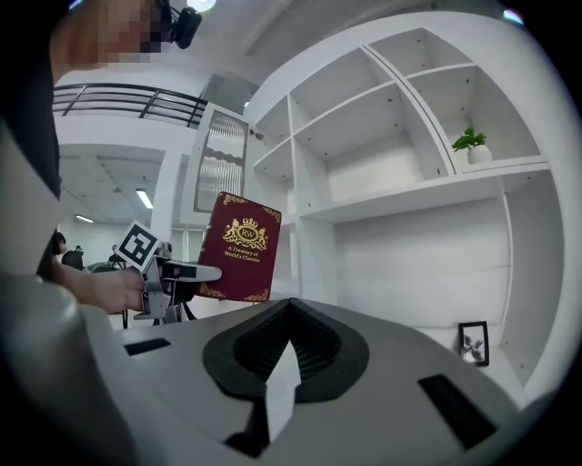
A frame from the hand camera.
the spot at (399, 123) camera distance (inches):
13.5
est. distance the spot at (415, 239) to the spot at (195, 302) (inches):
48.5
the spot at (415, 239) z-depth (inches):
15.4
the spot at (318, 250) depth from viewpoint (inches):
18.7
